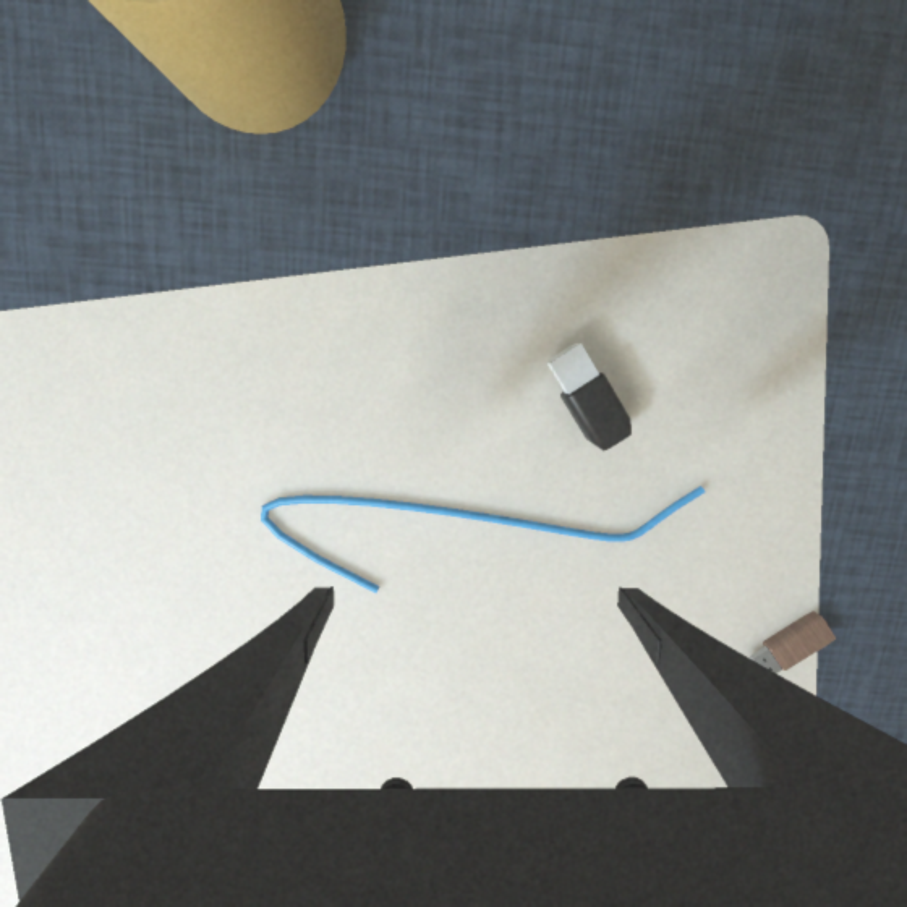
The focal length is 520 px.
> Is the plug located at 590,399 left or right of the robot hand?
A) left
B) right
B) right
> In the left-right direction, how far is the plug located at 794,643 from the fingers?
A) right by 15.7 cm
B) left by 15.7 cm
A) right by 15.7 cm
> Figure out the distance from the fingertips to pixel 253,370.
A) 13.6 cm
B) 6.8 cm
A) 13.6 cm
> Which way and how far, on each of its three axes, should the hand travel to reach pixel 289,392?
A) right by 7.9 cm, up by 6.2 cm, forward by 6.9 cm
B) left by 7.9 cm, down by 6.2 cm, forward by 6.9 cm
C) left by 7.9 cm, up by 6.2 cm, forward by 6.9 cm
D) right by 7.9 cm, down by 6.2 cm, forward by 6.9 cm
C) left by 7.9 cm, up by 6.2 cm, forward by 6.9 cm
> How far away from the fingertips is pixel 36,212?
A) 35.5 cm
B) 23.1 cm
B) 23.1 cm
